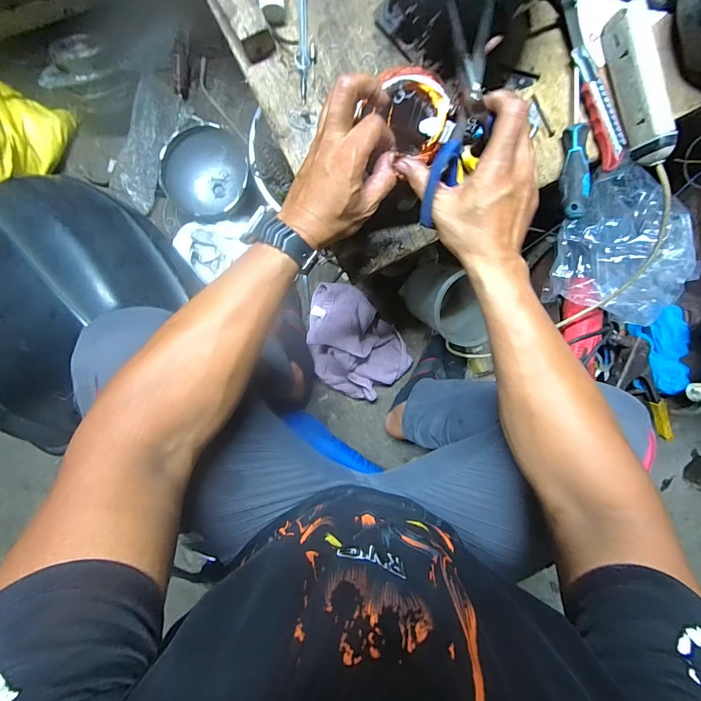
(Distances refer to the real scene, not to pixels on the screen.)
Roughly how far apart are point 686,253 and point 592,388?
445mm

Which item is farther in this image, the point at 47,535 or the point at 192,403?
the point at 192,403

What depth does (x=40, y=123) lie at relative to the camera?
68.3 cm

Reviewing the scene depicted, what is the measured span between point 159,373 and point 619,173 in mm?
656

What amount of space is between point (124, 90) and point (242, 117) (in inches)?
8.43

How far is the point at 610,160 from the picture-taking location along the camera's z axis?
43.6cm

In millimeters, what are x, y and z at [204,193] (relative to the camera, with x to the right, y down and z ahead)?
(-309, -332, 746)

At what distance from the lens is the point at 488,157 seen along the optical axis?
297 millimetres

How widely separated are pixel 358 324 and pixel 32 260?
1.676 ft

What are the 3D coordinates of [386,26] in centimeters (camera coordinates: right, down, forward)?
(4.4, -39.4, 42.2)

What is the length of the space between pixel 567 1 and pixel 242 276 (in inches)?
20.75

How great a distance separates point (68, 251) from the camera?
493 mm

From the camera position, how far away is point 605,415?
296mm

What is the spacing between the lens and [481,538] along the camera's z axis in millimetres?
432

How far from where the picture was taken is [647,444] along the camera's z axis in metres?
0.364

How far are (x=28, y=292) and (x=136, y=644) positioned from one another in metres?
0.486

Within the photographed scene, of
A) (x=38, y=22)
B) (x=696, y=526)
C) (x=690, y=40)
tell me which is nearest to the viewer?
(x=690, y=40)

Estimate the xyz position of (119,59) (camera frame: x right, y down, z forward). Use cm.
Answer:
(-42.8, -54.1, 65.5)

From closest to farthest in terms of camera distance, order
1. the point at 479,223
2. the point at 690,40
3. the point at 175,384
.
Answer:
1. the point at 175,384
2. the point at 479,223
3. the point at 690,40

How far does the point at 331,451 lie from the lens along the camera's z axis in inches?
24.54

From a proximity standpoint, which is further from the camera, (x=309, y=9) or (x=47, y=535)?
(x=309, y=9)

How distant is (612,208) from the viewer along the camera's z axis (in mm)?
536

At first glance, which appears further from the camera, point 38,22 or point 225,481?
point 38,22
